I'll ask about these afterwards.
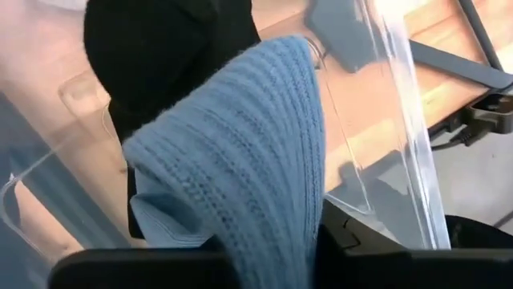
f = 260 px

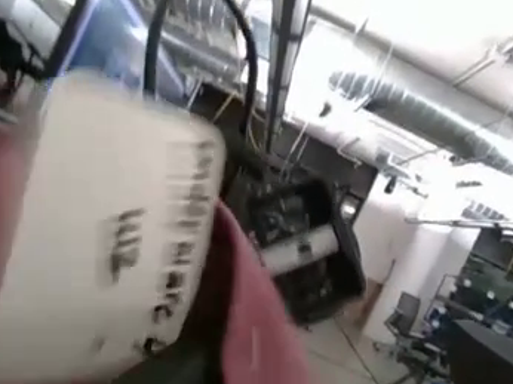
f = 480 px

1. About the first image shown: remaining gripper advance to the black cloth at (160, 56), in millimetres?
16
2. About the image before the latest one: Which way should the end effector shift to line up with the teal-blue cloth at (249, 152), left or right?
left
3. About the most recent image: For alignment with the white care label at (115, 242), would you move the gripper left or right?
left
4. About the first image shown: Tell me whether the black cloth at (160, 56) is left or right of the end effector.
left
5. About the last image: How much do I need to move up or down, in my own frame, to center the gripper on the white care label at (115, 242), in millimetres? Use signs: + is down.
-29
